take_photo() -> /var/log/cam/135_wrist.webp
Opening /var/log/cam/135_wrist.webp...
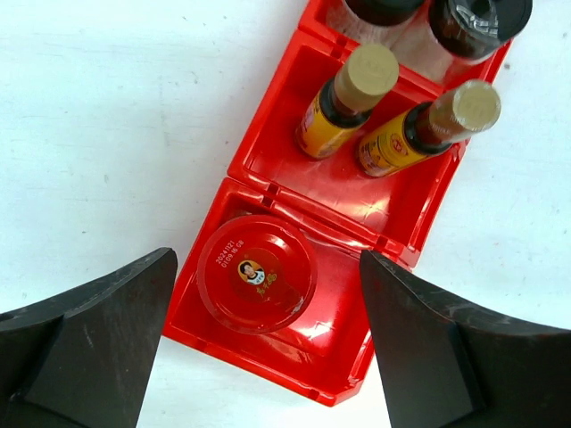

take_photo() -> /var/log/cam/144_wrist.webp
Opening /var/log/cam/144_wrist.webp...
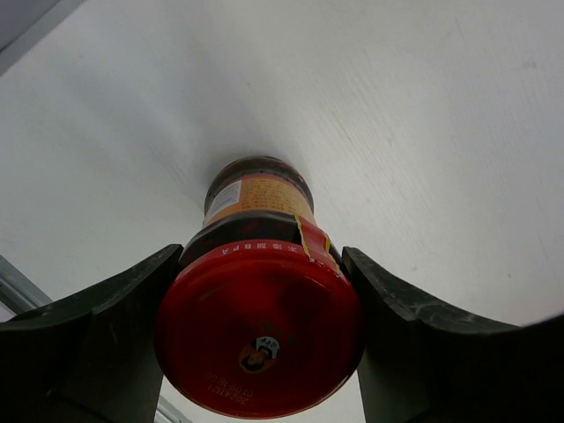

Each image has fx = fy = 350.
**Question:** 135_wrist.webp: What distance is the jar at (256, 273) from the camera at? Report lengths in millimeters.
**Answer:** ~189 millimetres

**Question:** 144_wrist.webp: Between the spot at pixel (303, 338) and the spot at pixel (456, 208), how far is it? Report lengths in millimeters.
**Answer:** ~183 millimetres

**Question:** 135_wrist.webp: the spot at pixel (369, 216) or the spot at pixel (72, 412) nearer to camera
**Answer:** The spot at pixel (72, 412)

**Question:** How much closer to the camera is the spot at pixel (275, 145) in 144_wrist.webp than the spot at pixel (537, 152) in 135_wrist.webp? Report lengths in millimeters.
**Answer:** 141 millimetres

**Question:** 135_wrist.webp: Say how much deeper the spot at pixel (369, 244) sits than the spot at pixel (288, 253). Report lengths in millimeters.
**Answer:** ~66 millimetres

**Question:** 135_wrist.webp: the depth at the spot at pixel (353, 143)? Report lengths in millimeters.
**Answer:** ~333 millimetres

